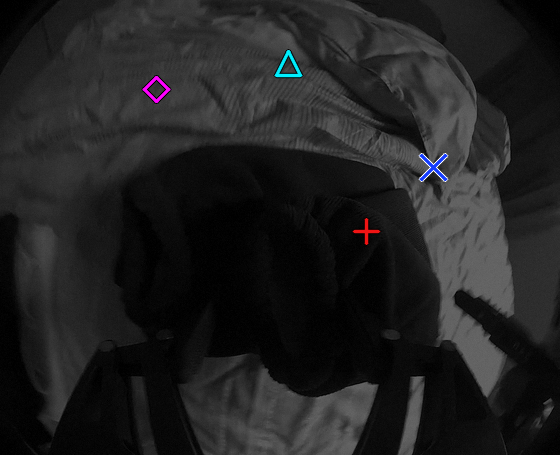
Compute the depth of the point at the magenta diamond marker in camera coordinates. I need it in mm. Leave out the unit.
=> 190
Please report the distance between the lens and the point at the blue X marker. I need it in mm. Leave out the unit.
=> 298
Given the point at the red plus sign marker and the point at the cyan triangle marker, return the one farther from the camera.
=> point at the cyan triangle marker
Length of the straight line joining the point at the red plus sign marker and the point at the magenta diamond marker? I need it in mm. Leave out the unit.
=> 281
